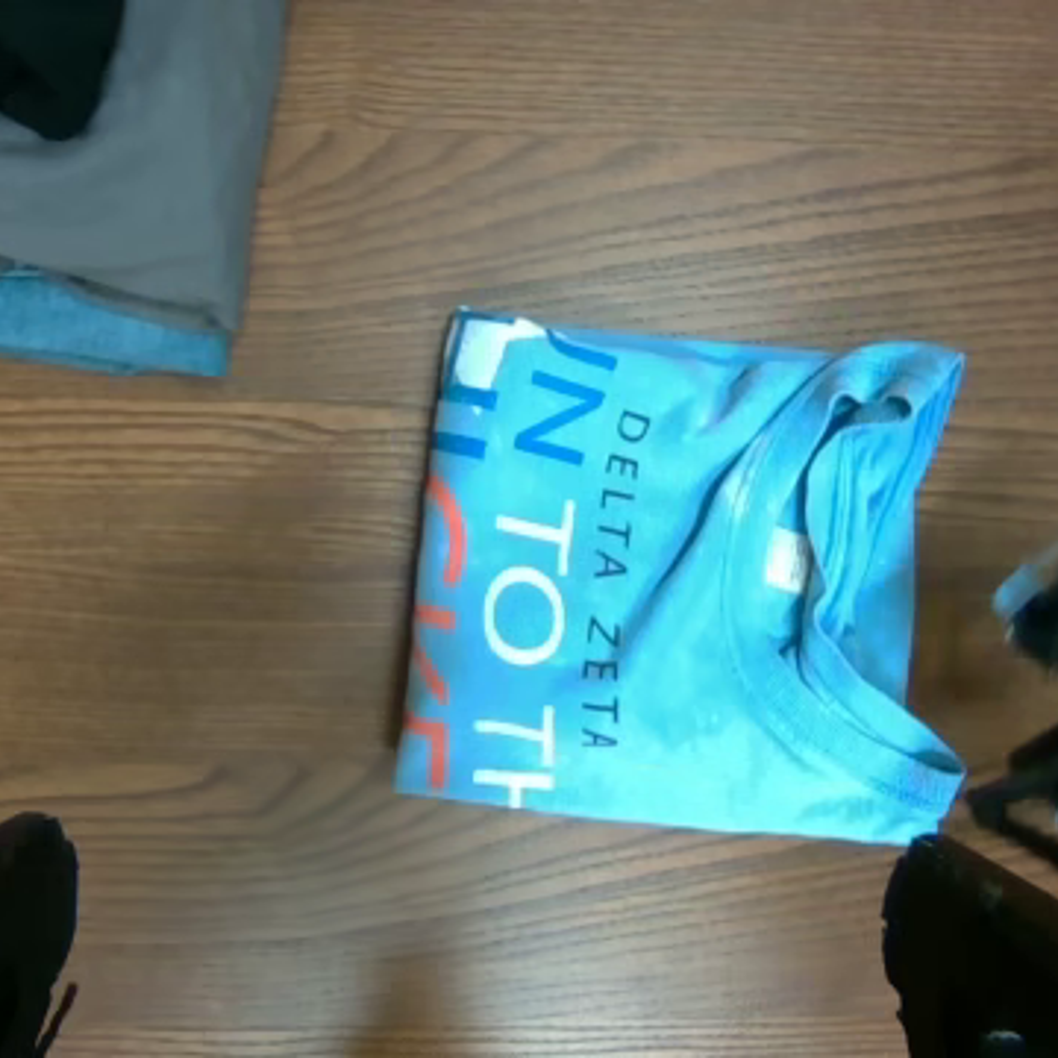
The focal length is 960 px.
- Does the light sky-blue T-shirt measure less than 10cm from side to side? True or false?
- false
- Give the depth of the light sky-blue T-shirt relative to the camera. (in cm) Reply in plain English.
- The distance between the camera and the light sky-blue T-shirt comes out to 39.3cm.
